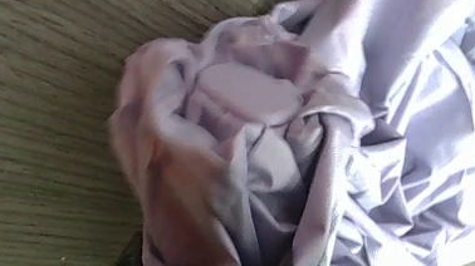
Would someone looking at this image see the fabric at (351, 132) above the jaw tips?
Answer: Yes.
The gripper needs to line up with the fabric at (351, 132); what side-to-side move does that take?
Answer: That's 32 millimetres to the right.
